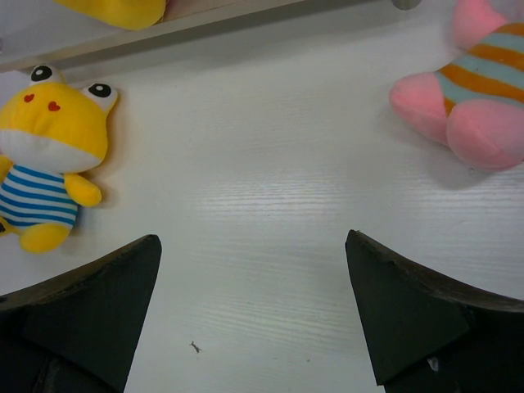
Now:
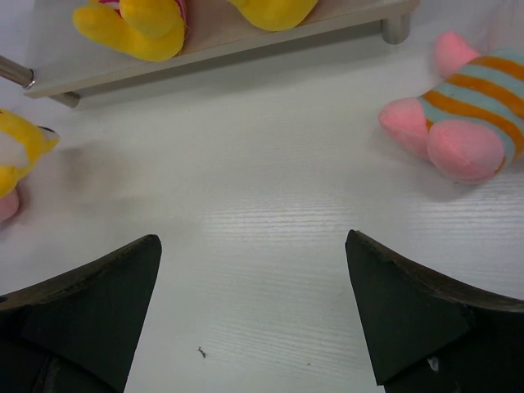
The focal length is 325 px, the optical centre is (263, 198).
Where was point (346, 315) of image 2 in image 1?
[348, 311]
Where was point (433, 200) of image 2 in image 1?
[445, 187]
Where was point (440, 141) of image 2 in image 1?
[463, 125]
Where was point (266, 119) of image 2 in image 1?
[261, 95]
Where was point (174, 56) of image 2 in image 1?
[156, 23]
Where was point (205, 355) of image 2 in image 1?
[199, 350]
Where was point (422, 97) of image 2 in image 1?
[440, 72]
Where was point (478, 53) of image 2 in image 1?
[506, 20]
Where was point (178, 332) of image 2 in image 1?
[169, 326]
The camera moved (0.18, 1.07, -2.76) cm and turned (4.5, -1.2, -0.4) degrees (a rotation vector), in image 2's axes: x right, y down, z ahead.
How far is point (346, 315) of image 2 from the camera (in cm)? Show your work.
Same point in image 1: (348, 311)
Lens distortion: small
Without the rotation = (348, 311) rotated by (-4.5, 1.2, 0.4) degrees = (357, 342)
Parallax in y = 342 - 315 = 27 px
Pixels from centre = 342 - 198 = 144 px
Depth = (focal length · move down - pixels from centre · move ahead) / parallax = (325 · 1.07 - 144 · (-2.76)) / 27 = (347.75 - (-397.44)) / 27 = 745.19 / 27 = 27.6 cm
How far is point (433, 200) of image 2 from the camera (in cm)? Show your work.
Same point in image 1: (445, 187)
Lens distortion: small
Without the rotation = (445, 187) rotated by (-4.5, 1.2, 0.4) degrees = (454, 214)
Parallax in x = 454 - 433 = 21 px
Pixels from centre = 454 - 263 = 191 px
Depth = (focal length · move right - pixels from centre · move ahead) / parallax = (325 · 0.18 - 191 · (-2.76)) / 21 = (58.5 - (-527.16)) / 21 = 585.66 / 21 = 27.9 cm
